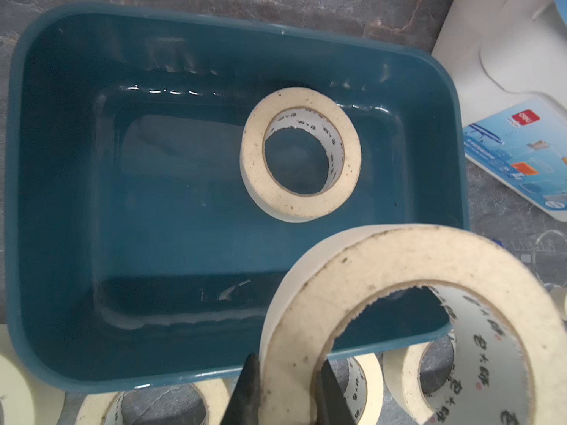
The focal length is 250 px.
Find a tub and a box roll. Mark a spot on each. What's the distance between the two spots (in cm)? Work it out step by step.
Tub: at (508, 70), depth ~ 20.8 cm
Box roll: at (251, 161), depth ~ 22.3 cm
Offset across the image ~ 22.3 cm
Depth offset = 22.3 - 20.8 = 1.5 cm
Straight-line distance = sqrt(offset across the image**2 + depth offset**2) = sqrt(22.3**2 + 1.5**2) = 22.4 cm
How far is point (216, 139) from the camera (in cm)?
25.4
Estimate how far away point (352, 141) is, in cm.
24.6
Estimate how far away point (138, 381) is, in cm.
16.8
